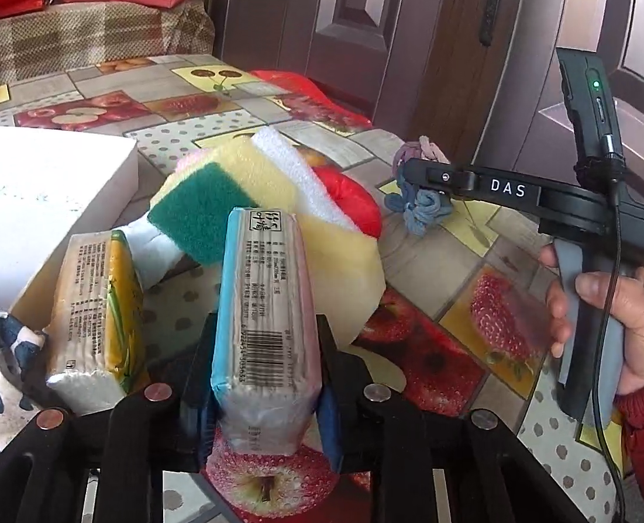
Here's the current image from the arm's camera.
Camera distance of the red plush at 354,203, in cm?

Approx. 22 centimeters.

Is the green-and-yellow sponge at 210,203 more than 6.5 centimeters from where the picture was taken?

Yes.

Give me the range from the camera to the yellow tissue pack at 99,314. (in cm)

Approx. 11 centimeters.

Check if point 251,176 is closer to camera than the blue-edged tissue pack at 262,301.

No.

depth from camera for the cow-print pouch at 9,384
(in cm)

Approx. 7 centimeters.

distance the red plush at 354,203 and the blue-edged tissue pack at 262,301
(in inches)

Approx. 5 inches.

